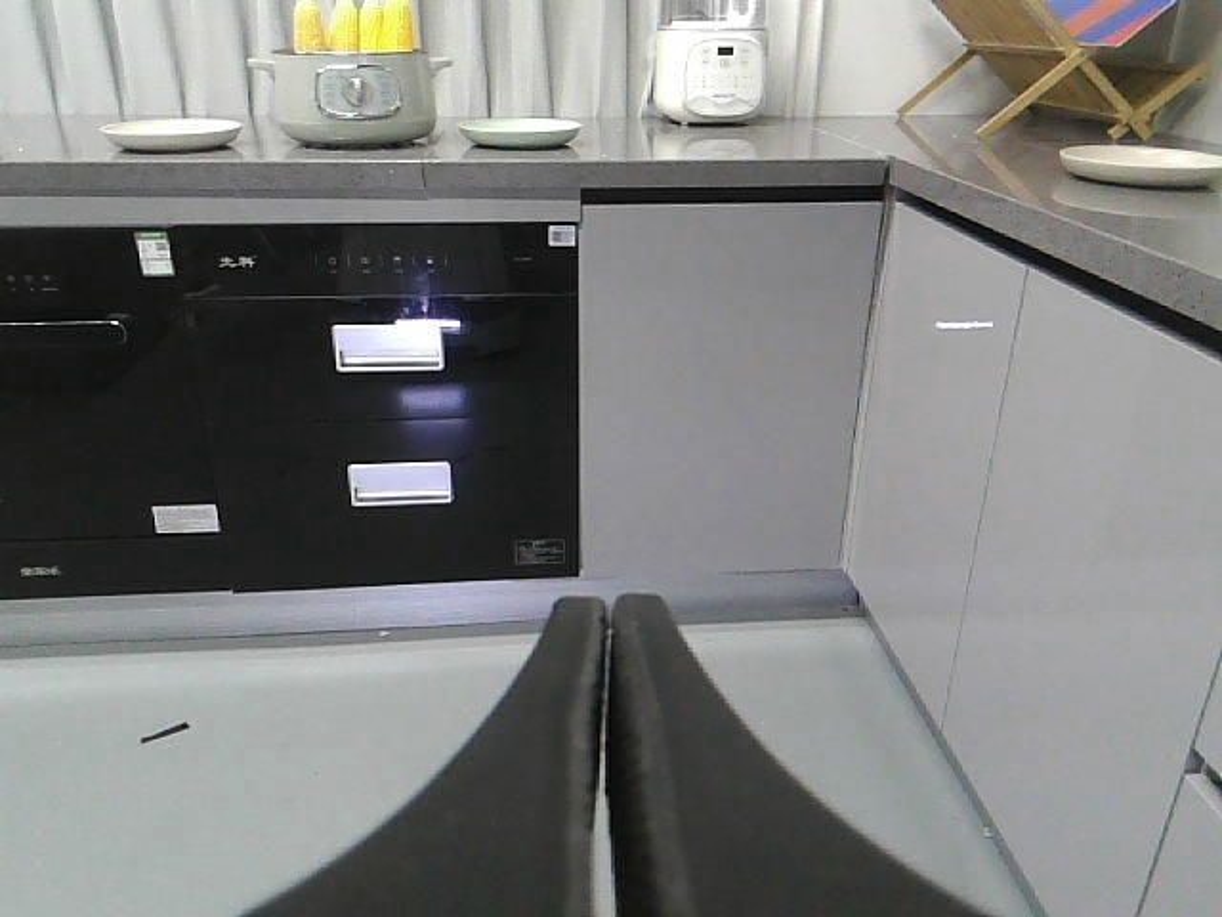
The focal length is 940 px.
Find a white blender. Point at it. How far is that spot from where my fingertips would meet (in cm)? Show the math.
Where the fingertips would meet: pixel (610, 663), depth ≈ 12.0 cm
White blender: pixel (711, 52), depth ≈ 172.3 cm
Forward = object depth - fingertip depth = 172.3 - 12.0 = 160.3 cm
Right of the fingertips ≈ 18.4 cm
Down from the fingertips ≈ -71.1 cm
Distance = √(forward² + right² + down²) = √(160.3² + 18.4² + (-71.1)²) = 176.3 cm
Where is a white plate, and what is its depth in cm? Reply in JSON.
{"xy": [214, 132], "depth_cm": 140.0}
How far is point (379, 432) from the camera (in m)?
1.526
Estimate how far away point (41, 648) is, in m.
1.627
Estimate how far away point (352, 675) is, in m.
1.583
